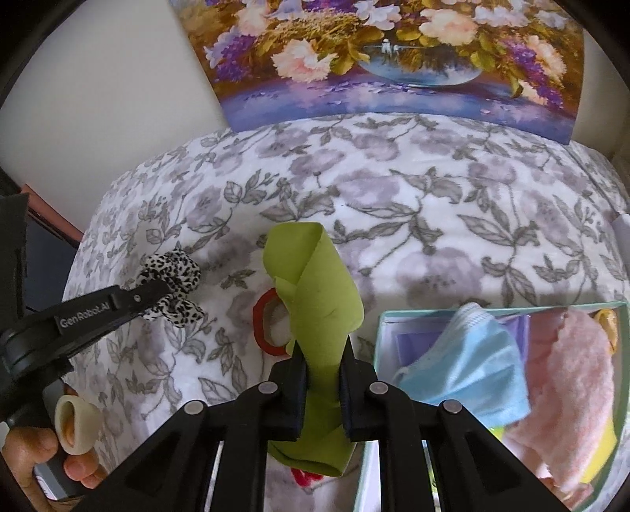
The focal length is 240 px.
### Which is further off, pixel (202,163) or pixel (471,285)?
Pixel (202,163)

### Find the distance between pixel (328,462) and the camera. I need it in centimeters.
7.7cm

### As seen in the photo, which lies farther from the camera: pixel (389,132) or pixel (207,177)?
Pixel (207,177)

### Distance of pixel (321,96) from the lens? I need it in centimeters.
28.0cm

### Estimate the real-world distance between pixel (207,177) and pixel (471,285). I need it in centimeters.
36.6cm

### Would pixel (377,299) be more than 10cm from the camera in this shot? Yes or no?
Yes

